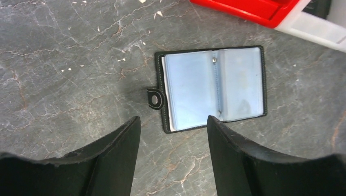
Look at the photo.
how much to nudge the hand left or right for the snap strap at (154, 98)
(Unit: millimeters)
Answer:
left by 19 millimeters
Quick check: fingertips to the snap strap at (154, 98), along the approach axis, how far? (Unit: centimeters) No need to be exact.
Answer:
4 centimeters
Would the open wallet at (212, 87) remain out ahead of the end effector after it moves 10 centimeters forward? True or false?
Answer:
false
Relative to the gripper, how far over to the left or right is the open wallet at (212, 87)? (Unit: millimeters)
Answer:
right by 50 millimeters
